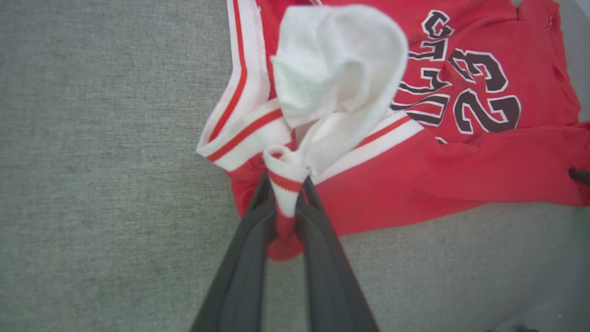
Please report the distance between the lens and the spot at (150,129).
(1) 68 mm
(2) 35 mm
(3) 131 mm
(3) 131 mm
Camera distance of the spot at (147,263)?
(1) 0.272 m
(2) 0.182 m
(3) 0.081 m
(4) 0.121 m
(4) 0.121 m
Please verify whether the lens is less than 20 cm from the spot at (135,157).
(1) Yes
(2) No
(1) Yes
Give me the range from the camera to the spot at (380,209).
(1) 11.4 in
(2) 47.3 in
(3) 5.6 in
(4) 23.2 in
(3) 5.6 in
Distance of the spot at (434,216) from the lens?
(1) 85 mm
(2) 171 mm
(2) 171 mm
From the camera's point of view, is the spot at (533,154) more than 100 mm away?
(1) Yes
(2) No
(1) Yes
